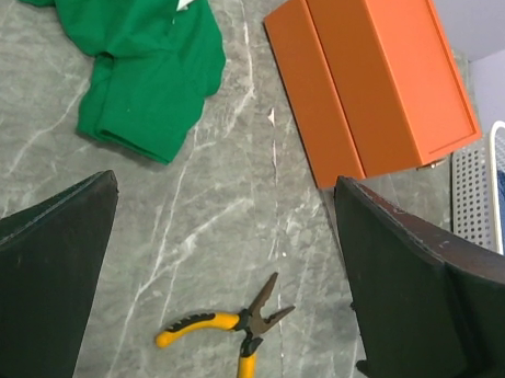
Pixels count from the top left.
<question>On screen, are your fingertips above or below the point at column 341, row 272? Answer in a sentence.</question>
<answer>In the 2D image, the fingertips are above the point at column 341, row 272.</answer>
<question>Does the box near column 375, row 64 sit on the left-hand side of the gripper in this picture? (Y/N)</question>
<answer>N</answer>
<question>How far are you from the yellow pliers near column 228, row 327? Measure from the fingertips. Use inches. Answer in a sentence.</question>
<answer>The distance separating the yellow pliers near column 228, row 327 from the fingertips is 11.6 in.</answer>
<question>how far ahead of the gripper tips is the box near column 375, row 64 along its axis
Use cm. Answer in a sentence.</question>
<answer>Along the gripper's pointing direction, the box near column 375, row 64 lies ahead of the fingertips by 26.0 cm.</answer>
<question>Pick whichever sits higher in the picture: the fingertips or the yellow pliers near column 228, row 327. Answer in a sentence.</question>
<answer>The fingertips are higher in the picture.</answer>
